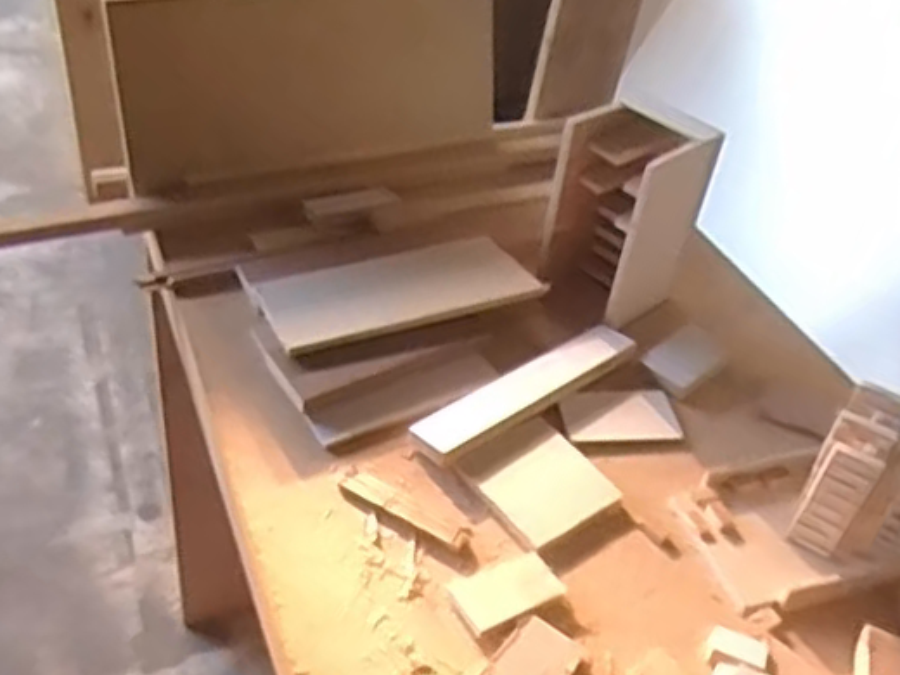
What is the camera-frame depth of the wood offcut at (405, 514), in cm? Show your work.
Edges: (343, 476), (469, 543)
Real span across the view ≈ 10.2 cm
Span in pixels = sqrt((469 - 343)^2 + (543 - 476)^2) = 143 px
Focal length ≈ 990 px
Depth = focal length * real span / span in pixels = 990 * 10.2 / 143 = 70.6 cm
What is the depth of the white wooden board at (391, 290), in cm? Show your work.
Edges: (259, 312), (534, 276)
Real span across the view ≈ 24.4 cm
Span in pixels = sqrt((534 - 259)^2 + (312 - 276)^2) = 277 px
Depth = focal length * real span / span in pixels = 990 * 24.4 / 277 = 87.2 cm
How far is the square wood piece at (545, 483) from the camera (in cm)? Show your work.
Edges: (499, 437), (580, 527)
Real span across the view ≈ 8.9 cm
Span in pixels = sqrt((580 - 499)^2 + (527 - 437)^2) = 121 px
Depth = focal length * real span / span in pixels = 990 * 8.9 / 121 = 72.8 cm
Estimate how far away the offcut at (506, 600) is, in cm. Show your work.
Edges: (457, 613), (549, 567)
Real span across the view ≈ 6.9 cm
Span in pixels = sqrt((549 - 457)^2 + (613 - 567)^2) = 103 px
Depth = focal length * real span / span in pixels = 990 * 6.9 / 103 = 66.3 cm
